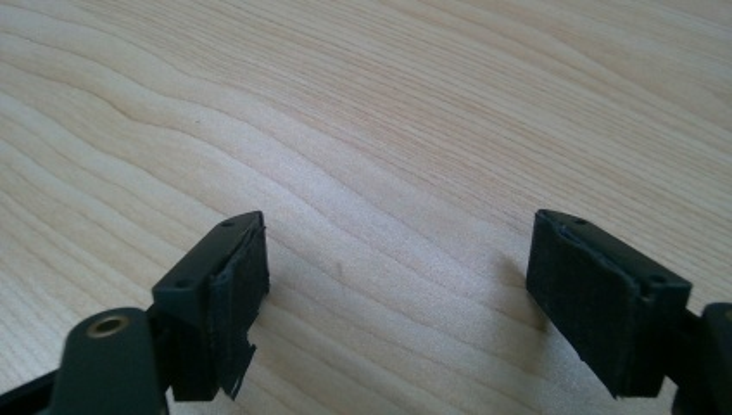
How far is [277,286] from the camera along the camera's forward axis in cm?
10.4

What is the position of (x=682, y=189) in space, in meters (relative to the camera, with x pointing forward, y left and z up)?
(0.121, -0.103, 0.006)

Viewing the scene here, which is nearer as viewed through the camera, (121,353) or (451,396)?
(121,353)

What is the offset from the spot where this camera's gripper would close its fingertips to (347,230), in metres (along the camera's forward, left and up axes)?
(0.001, 0.014, -0.001)

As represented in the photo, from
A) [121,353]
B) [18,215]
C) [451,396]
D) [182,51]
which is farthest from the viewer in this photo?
[182,51]

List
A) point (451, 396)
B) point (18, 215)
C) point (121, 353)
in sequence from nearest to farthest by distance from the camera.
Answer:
point (121, 353) < point (451, 396) < point (18, 215)

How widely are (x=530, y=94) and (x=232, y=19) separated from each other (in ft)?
0.42

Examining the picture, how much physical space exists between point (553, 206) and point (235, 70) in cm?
12.6

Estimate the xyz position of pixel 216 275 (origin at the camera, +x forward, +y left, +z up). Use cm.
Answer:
(6.4, 2.5, -1.2)

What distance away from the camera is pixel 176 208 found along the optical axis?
0.382 feet

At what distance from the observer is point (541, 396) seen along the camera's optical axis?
9.1 cm

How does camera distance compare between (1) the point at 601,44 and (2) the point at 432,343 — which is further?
(1) the point at 601,44

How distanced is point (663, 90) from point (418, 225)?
115 millimetres

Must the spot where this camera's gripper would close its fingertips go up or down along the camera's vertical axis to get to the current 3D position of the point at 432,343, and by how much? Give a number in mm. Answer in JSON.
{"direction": "down", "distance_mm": 29}

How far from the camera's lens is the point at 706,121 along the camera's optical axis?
136mm

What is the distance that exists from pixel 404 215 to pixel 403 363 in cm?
4.3

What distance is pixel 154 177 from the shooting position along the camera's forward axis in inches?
4.81

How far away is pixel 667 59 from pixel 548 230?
127mm

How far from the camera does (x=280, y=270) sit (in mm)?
107

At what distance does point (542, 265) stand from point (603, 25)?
0.453 ft

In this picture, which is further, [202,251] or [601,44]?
[601,44]

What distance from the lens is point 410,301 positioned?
103mm

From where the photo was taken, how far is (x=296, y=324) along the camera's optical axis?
99 mm

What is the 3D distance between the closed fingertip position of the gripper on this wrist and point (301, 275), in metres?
0.03

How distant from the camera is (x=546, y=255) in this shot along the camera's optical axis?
83 millimetres

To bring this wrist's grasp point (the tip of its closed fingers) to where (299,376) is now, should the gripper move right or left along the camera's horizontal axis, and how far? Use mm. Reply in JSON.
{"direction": "left", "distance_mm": 25}

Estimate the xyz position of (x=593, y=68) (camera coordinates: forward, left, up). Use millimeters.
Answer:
(150, -91, 56)
